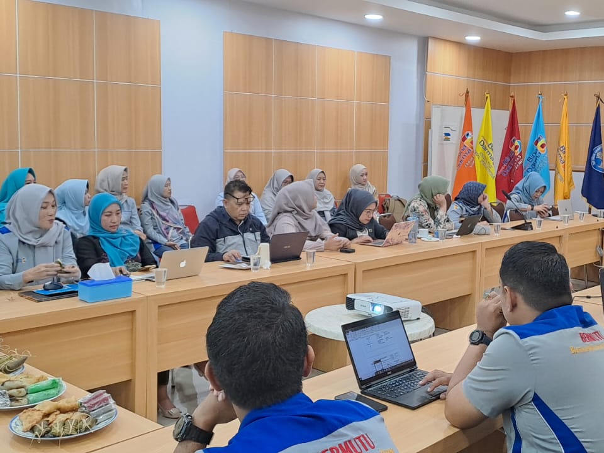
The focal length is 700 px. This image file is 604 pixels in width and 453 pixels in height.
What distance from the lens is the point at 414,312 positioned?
10.6 feet

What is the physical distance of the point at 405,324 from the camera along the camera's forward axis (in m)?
3.17

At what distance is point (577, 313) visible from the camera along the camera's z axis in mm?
1867

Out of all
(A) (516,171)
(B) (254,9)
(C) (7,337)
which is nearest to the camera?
(C) (7,337)

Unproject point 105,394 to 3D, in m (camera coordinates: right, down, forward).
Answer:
(-0.56, 0.48, 2.03)

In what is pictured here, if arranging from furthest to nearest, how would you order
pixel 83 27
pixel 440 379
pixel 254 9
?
pixel 254 9 > pixel 83 27 > pixel 440 379

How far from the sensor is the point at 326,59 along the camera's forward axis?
7939 mm

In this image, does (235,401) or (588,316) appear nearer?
(235,401)

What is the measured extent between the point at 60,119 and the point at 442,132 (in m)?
4.94

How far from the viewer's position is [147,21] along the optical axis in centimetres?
649

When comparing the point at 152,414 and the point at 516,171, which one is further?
the point at 516,171

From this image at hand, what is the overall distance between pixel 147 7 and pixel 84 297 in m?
4.01

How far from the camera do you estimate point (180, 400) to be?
4.10 m

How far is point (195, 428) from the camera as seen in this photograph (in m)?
1.49

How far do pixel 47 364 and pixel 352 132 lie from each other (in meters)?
5.77

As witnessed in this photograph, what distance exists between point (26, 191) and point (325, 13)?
4.73m

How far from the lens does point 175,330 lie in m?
3.58

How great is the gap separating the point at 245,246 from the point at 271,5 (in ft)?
11.8

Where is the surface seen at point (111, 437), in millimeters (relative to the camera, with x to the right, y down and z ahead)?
(-502, 560, 1896)

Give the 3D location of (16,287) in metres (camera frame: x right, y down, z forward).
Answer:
(-1.37, 0.30, 3.50)

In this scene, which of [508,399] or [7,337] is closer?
[508,399]

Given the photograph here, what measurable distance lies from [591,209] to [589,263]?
277cm

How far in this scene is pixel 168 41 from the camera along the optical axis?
6.68m
